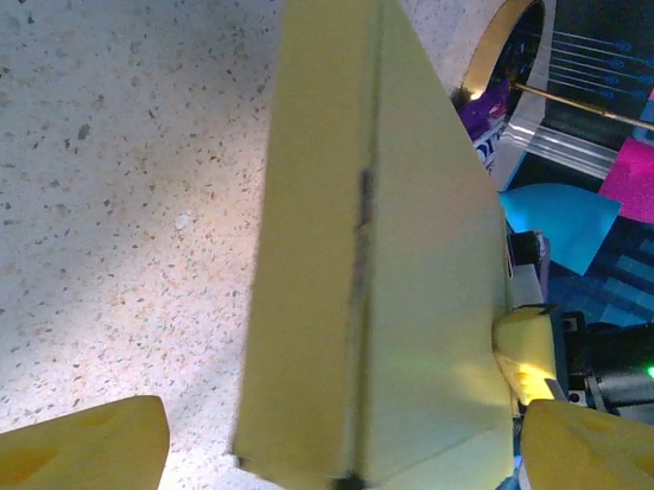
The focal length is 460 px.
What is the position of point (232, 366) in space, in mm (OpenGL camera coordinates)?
(-63, -81, -309)

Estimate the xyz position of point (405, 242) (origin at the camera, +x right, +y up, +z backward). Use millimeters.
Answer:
(21, 1, -126)

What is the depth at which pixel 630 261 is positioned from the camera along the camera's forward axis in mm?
758

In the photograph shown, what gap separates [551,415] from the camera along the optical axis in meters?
0.080

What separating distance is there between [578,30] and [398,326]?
616 millimetres

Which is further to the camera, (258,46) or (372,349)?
(258,46)

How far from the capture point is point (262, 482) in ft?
1.513

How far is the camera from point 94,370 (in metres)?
0.209

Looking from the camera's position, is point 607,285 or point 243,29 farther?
point 607,285

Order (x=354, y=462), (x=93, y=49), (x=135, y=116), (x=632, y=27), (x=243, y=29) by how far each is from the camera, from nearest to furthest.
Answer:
(x=354, y=462)
(x=93, y=49)
(x=135, y=116)
(x=243, y=29)
(x=632, y=27)

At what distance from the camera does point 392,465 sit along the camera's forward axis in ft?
0.356

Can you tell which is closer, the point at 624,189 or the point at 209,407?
the point at 209,407

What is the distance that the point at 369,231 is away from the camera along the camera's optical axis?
103 mm

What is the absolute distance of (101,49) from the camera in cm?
15.0

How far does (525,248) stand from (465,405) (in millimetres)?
173

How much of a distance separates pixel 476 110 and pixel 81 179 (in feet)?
1.124

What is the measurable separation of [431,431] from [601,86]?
2.251ft

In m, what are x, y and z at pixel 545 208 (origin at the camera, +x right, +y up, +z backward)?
(0.223, 0.037, -0.465)

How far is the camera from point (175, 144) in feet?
0.625

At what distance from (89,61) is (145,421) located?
4.68 inches

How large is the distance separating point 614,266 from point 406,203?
791 mm

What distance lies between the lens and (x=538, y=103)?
0.714m

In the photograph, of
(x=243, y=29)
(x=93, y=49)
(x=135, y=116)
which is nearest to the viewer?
(x=93, y=49)
